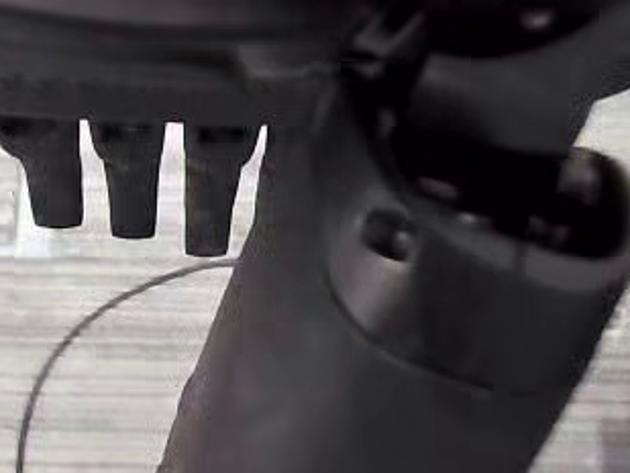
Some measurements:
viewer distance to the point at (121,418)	21.5 in
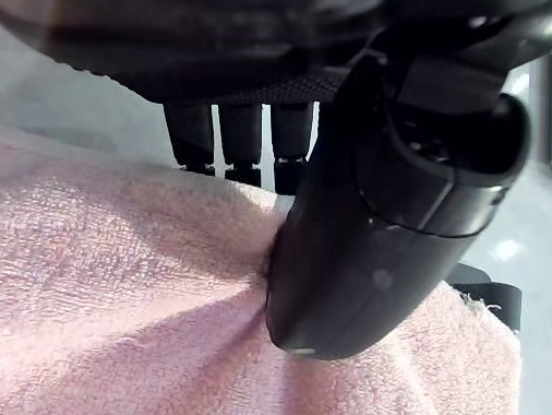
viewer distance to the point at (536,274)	8.7 in
